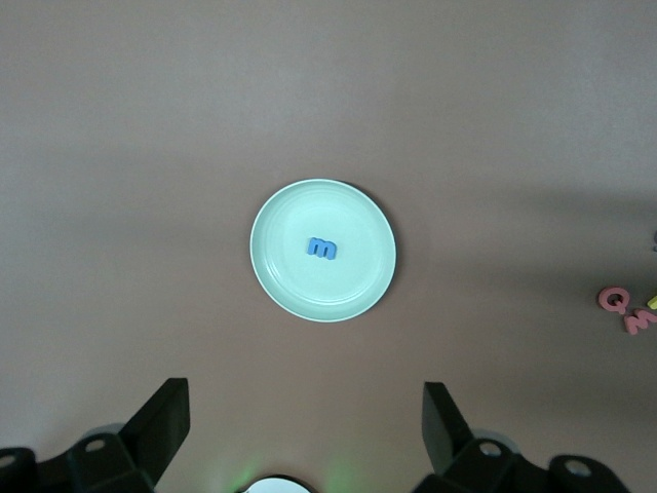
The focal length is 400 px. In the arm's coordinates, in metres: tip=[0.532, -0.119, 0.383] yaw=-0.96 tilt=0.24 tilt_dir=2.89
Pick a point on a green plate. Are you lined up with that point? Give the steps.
Green plate: at (322, 240)
Where the gripper would land: (375, 229)
Offset right in the image ≈ -0.072 m
Offset up in the image ≈ -0.018 m
Image right, in the arm's axes = (cos(yaw), sin(yaw)) = (cos(-0.96), sin(-0.96)) = (0.574, -0.819)
Image up, in the arm's axes = (-sin(yaw), cos(yaw)) = (0.819, 0.574)
Move = offset right × image right + offset up × image up = -0.072 × (0.574, -0.819) + (-0.018) × (0.819, 0.574) = (-0.056, 0.049) m
New position = tip + move = (0.532, -0.119) + (-0.056, 0.049) = (0.476, -0.070) m
Distance to move = √((-0.056)² + 0.049²) = 0.074 m
Lined up (within 0.02 m)? 0.074 ≥ 0.02, so no
